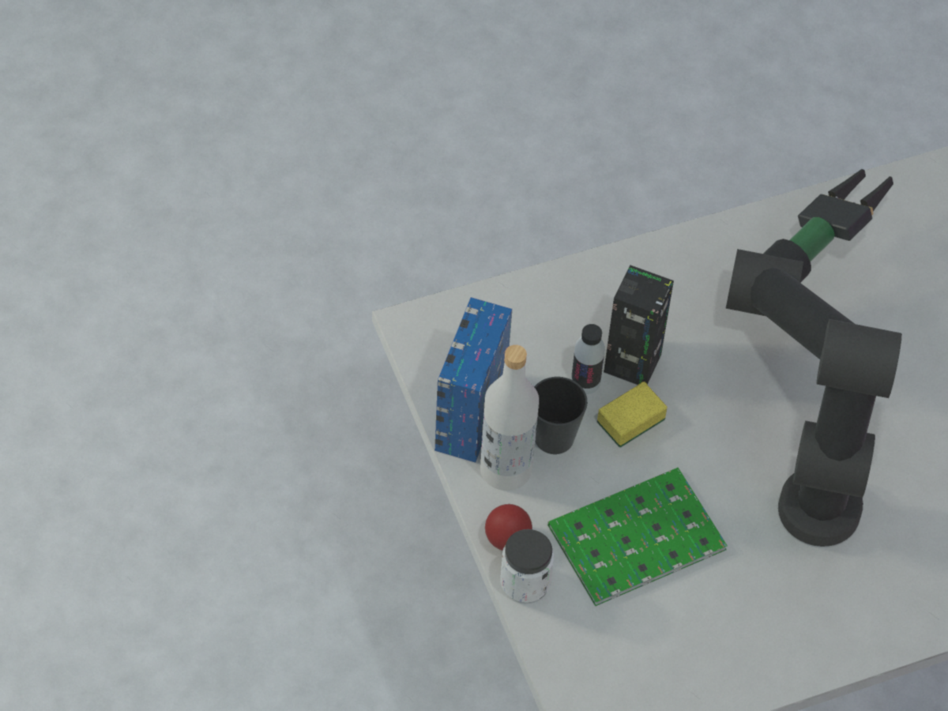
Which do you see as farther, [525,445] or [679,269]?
[679,269]

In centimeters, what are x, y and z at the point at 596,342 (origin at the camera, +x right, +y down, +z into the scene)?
(17.8, -1.9, 374.6)

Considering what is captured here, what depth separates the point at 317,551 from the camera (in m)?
4.37

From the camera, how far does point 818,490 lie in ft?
11.93

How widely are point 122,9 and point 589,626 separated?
1967 mm

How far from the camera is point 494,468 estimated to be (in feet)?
12.16

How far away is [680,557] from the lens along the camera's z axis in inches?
144.81

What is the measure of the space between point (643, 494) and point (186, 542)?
981 mm

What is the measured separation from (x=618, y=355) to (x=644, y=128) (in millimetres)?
1190

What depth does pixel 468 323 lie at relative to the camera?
12.060 feet

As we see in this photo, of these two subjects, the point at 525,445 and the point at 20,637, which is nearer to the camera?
the point at 525,445

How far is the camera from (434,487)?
4450mm

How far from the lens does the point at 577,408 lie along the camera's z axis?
375.8cm

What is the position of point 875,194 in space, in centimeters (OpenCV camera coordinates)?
(61.1, -24.4, 389.4)

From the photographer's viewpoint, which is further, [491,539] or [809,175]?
[809,175]

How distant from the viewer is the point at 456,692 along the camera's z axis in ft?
13.88

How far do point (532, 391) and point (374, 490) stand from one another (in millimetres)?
907
